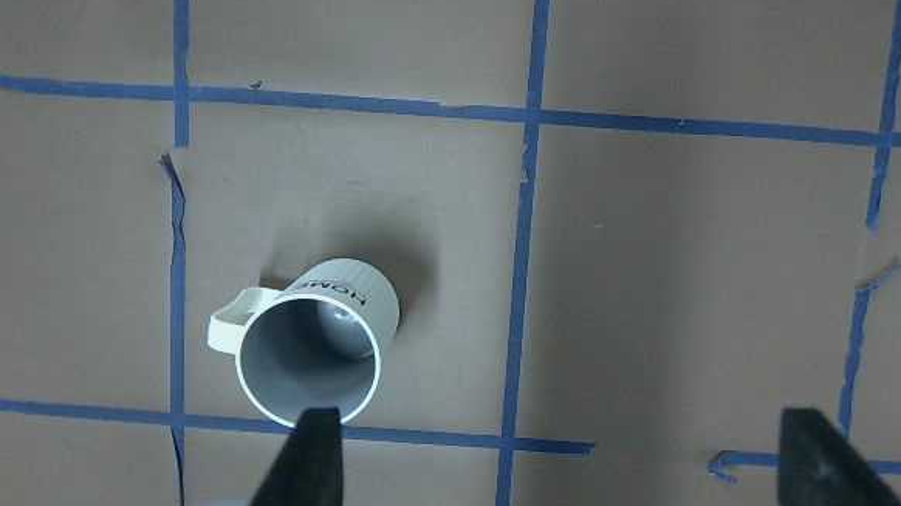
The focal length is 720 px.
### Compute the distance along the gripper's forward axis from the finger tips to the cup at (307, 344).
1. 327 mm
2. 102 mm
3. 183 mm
1. 327 mm

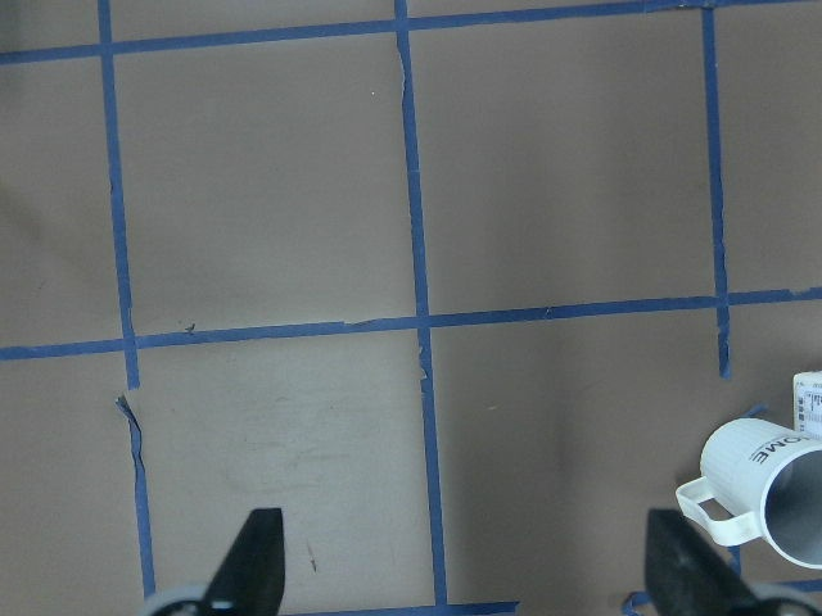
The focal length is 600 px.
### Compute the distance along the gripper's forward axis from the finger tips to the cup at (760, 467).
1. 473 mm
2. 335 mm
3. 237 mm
3. 237 mm

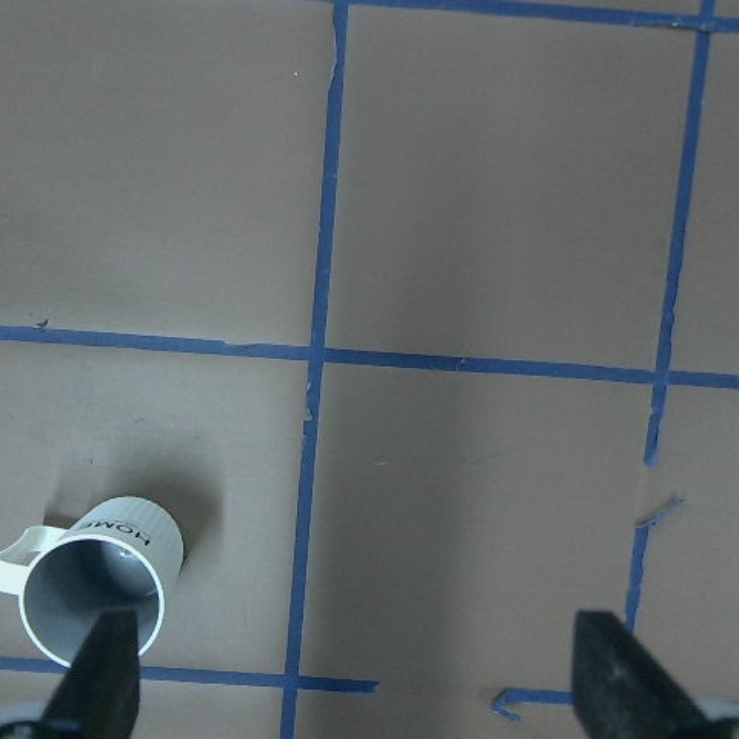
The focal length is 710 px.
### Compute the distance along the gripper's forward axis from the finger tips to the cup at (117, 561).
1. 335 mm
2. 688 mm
1. 335 mm

